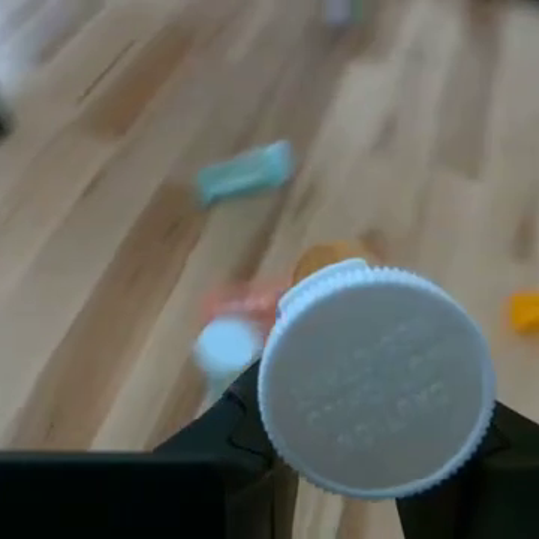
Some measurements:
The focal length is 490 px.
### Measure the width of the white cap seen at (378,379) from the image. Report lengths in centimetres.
2.8 cm

